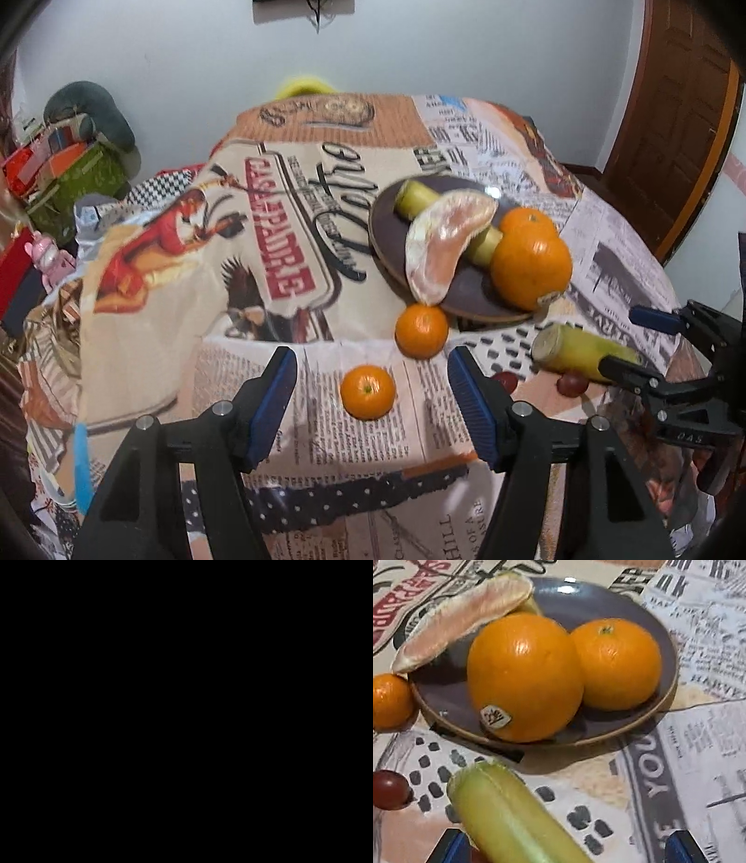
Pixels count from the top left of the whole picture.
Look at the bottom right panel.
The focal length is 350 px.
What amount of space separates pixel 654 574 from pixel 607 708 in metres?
0.261

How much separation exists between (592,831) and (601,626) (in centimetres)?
11.9

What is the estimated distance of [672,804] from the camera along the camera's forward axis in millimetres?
183

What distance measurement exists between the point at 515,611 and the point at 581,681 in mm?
76

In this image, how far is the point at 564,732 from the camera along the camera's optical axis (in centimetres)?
19.5

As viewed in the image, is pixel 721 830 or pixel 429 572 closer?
pixel 721 830

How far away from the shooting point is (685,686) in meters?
0.241

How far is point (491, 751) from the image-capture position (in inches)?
7.83

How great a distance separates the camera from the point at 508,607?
0.715ft

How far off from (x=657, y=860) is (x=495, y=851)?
82mm

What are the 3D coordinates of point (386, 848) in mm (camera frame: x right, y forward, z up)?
(-89, 155, -67)

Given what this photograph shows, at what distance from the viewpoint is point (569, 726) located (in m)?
0.199

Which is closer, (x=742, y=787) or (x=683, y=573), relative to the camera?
(x=742, y=787)

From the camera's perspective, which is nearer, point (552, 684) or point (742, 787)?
point (552, 684)

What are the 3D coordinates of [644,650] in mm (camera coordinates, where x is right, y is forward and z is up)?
(49, 200, 36)

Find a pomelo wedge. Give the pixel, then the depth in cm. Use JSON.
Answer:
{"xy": [462, 618], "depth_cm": 22.0}

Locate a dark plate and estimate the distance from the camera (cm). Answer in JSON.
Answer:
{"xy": [633, 612], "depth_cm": 28.5}

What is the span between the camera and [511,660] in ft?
0.519

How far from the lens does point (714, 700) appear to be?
23.2cm
